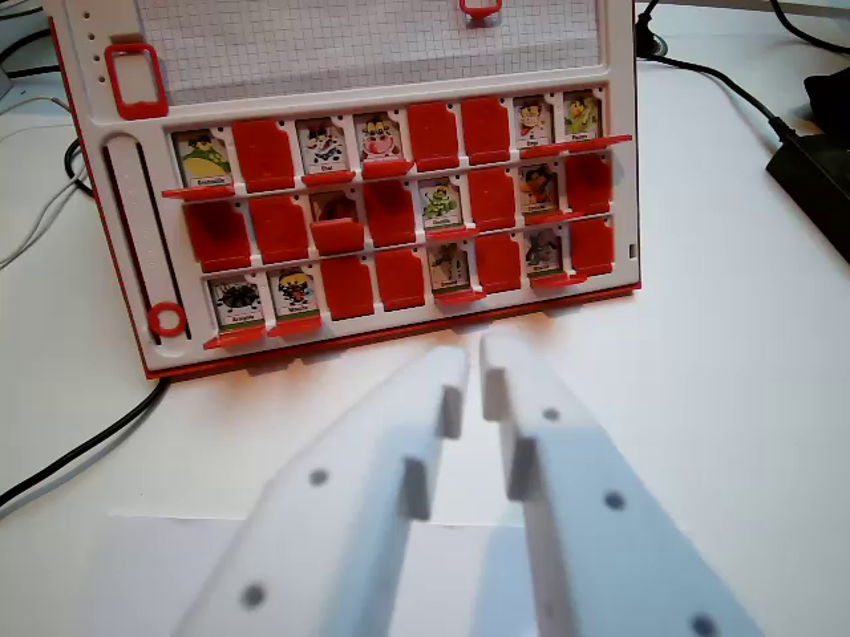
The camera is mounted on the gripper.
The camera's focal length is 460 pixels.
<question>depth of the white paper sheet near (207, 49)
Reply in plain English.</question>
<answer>I'd say 23.1 centimeters.</answer>
